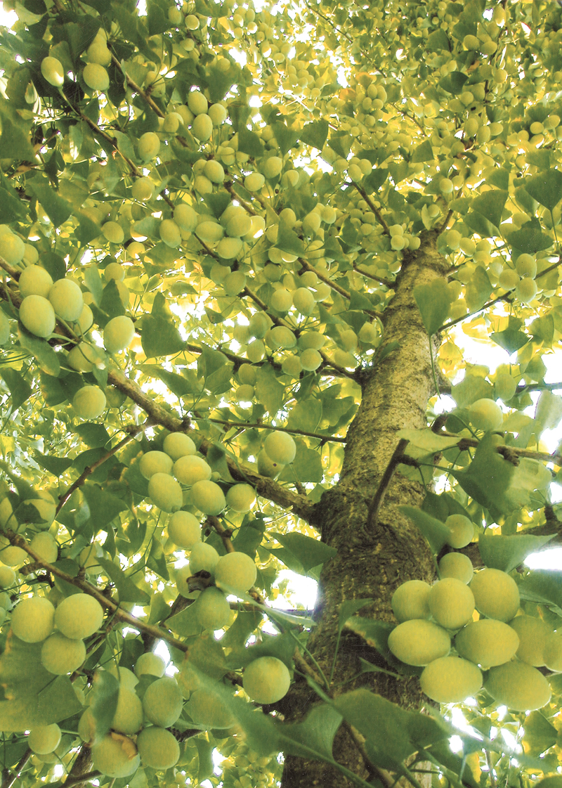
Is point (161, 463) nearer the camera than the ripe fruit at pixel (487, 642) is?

Nope.

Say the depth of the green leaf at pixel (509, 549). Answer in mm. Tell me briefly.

Its depth is about 292 millimetres.

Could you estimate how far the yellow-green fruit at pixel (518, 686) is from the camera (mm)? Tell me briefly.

Maybe 277 millimetres.

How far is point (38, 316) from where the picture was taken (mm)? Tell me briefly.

It's roughly 318 millimetres from the lens.

